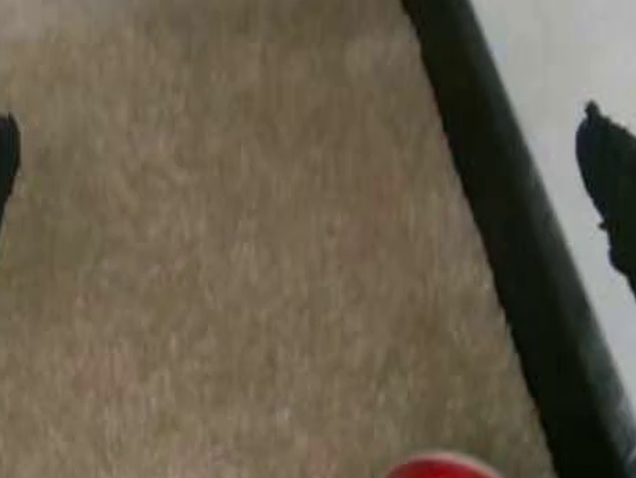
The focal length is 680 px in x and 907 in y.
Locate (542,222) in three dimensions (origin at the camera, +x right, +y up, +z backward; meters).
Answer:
(0.090, 0.006, -0.286)

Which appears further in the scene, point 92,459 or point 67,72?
point 67,72

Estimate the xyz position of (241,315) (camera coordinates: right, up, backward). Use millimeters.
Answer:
(-36, -27, -318)

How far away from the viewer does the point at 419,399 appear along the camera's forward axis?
1.001 feet

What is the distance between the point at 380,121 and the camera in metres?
0.357

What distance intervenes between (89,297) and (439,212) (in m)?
0.173

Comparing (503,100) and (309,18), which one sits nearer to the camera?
(503,100)

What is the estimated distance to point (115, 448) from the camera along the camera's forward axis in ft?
0.962

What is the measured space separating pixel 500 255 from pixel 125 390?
0.175 meters

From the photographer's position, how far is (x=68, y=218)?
0.334 m

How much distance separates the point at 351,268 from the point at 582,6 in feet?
0.449

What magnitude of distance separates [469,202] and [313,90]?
9.2 cm

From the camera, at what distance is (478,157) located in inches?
12.83

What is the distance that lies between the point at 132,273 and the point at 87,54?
4.47 inches

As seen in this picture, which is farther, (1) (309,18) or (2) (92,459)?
(1) (309,18)

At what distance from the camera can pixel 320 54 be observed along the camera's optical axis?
1.226 ft

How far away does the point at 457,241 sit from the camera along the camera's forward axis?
13.11 inches

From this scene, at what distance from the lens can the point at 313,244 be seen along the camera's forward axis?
1.089 feet

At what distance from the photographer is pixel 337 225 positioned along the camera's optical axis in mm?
336

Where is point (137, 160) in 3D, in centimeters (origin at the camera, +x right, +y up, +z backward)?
(-9.5, 3.1, -34.8)

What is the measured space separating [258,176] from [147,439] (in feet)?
0.365
